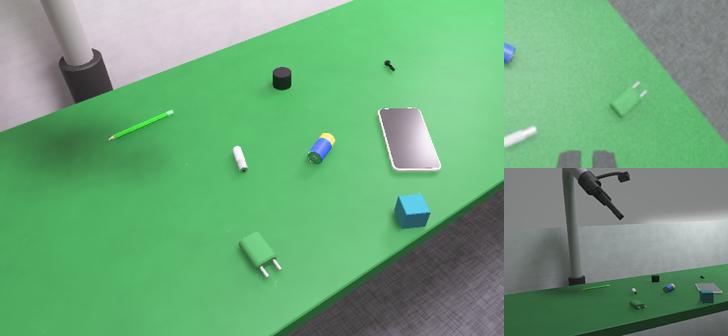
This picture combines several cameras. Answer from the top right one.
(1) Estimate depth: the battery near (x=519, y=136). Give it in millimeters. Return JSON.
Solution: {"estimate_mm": 388}
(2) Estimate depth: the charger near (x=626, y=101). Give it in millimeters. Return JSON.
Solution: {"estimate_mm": 456}
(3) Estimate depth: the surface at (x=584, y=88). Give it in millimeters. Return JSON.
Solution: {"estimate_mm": 454}
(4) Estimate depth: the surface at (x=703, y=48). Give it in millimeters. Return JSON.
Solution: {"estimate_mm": 1502}
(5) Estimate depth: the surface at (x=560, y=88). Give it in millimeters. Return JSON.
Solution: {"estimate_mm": 440}
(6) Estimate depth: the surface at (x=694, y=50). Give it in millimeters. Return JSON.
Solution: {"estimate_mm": 1478}
